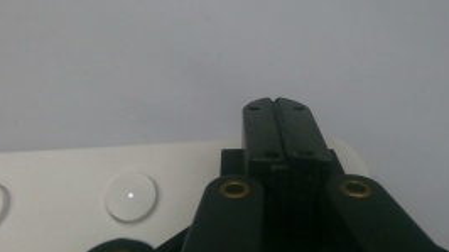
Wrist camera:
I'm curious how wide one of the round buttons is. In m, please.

0.015

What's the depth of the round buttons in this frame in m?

0.106

